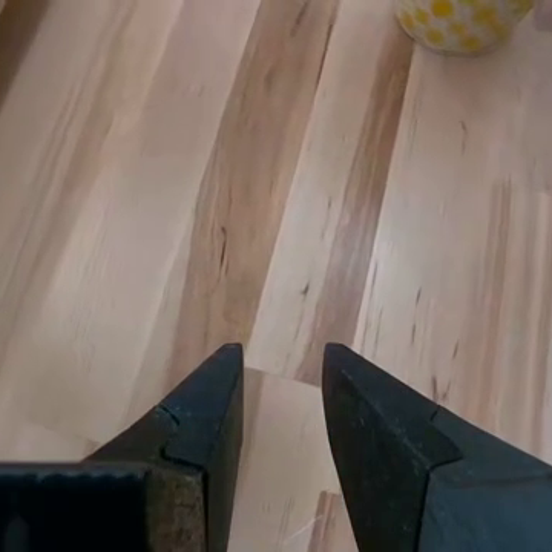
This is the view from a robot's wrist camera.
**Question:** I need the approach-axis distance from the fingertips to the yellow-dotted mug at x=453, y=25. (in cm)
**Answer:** 16.4 centimeters from the fingertips.

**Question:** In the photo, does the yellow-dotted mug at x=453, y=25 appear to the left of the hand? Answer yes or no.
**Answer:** No

